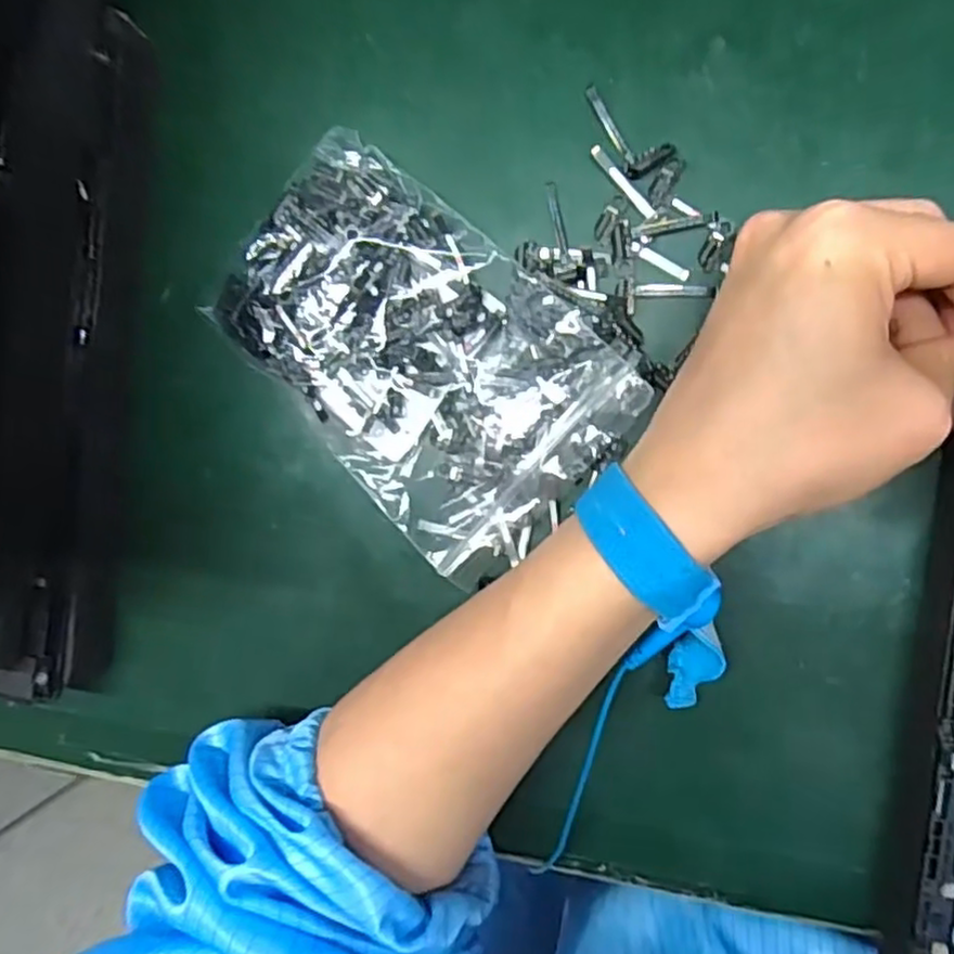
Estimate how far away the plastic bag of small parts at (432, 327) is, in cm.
26.3
